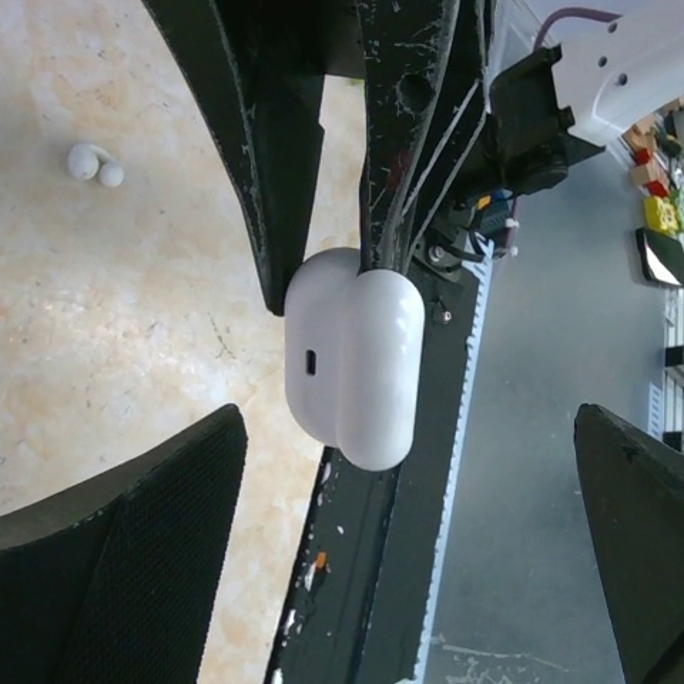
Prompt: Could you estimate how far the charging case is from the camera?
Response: I'd say 17.2 cm.

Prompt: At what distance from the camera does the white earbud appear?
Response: 32.2 cm.

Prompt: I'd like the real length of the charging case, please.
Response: Best guess, 6.5 cm.

